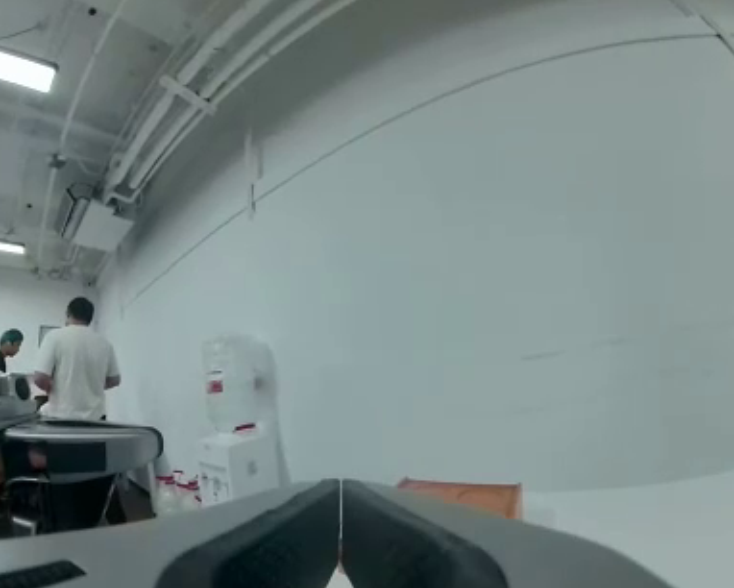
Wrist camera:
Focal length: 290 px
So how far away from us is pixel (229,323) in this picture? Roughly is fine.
about 153 cm

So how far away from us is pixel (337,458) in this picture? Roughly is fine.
about 104 cm

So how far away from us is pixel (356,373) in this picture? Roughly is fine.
about 107 cm

